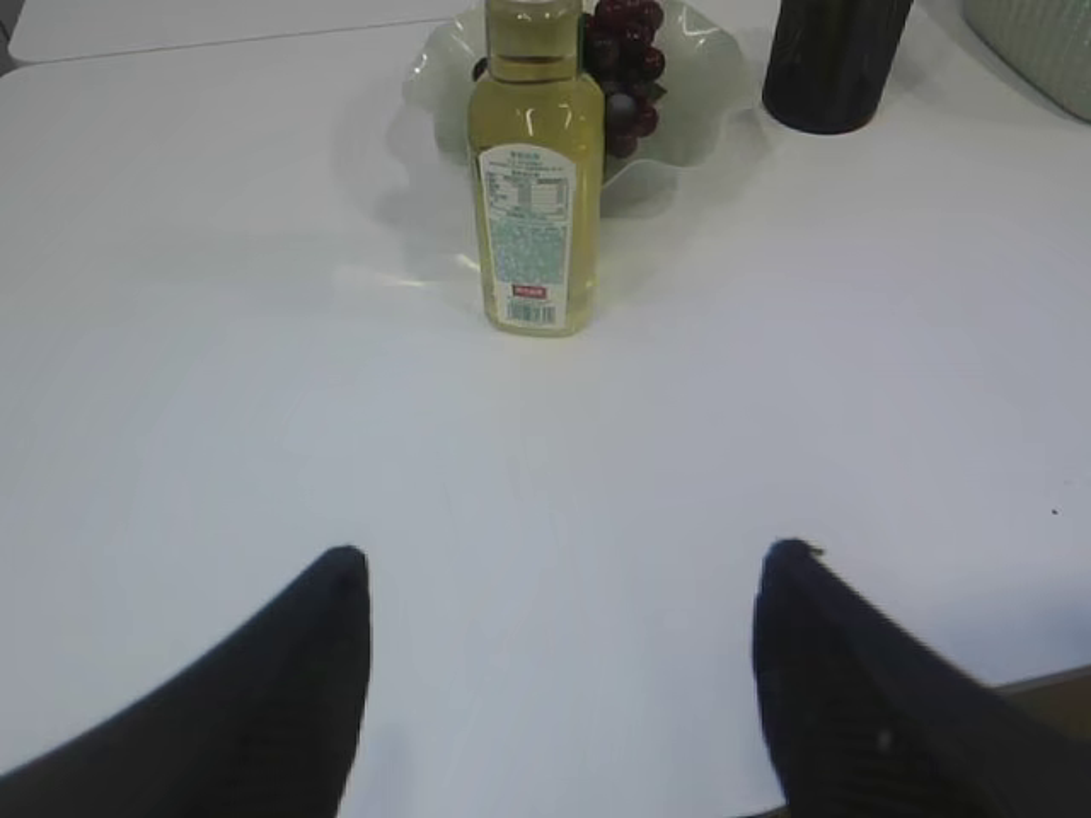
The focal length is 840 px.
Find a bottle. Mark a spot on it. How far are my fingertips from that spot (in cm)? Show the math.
Where the fingertips would meet: pixel (561, 601), depth ~ 12.0 cm
Bottle: pixel (539, 179), depth ~ 37.9 cm
Ahead = object depth - fingertip depth = 37.9 - 12.0 = 25.9 cm
Right of the fingertips ~ -0.5 cm
Down from the fingertips ~ -12.3 cm
Distance = sqrt(ahead**2 + right**2 + down**2) = sqrt(25.9**2 + (-0.5)**2 + (-12.3)**2) = 28.7 cm
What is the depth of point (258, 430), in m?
0.428
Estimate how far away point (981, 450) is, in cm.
41.5
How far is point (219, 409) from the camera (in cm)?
43.6
